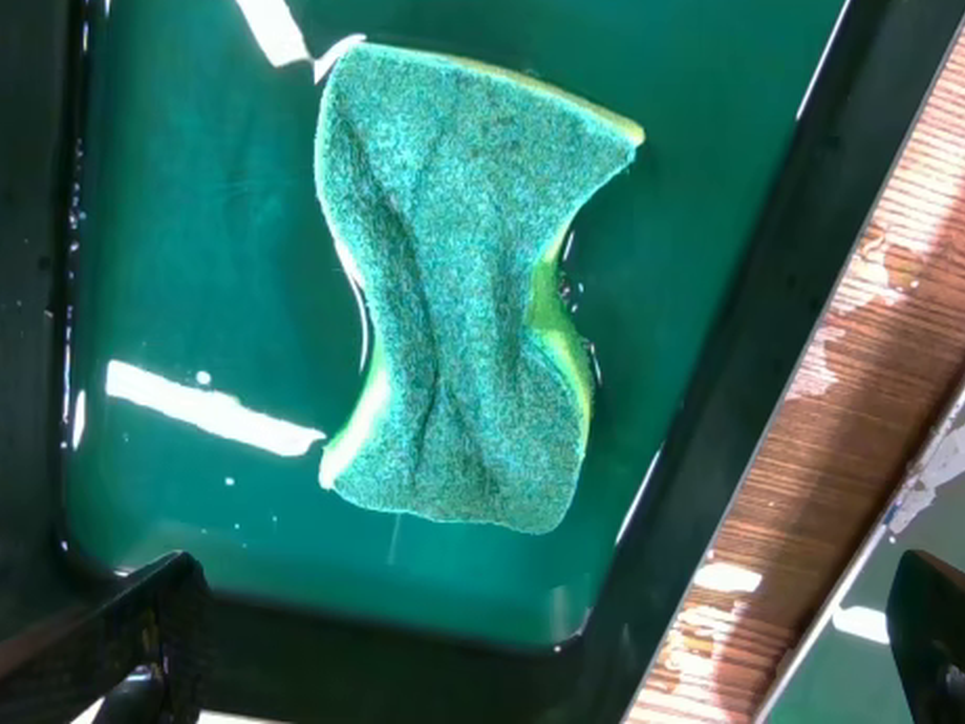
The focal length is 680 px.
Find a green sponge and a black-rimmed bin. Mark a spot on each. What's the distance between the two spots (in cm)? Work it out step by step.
Green sponge: pixel (456, 284), depth ≈ 15.6 cm
Black-rimmed bin: pixel (5, 284), depth ≈ 15.9 cm
Gap across the image ≈ 10.7 cm
Depth gap = 15.9 - 15.6 = 0.3 cm
Straight-line distance = sqrt(gap across the image^2 + depth gap^2) = sqrt(10.7^2 + 0.3^2) = 10.7 cm
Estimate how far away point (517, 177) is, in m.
0.15
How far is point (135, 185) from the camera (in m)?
0.17
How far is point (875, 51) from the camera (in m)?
0.16
